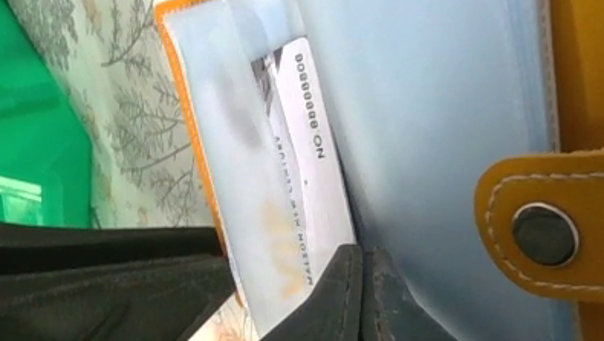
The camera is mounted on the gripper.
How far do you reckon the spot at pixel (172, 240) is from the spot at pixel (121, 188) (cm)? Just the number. 10.2
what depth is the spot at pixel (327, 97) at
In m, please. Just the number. 0.146
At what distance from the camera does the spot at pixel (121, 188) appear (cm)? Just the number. 31.9
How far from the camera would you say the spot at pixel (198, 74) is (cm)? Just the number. 18.4
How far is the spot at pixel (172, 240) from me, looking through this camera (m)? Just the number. 0.226
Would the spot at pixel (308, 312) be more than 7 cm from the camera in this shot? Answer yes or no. yes
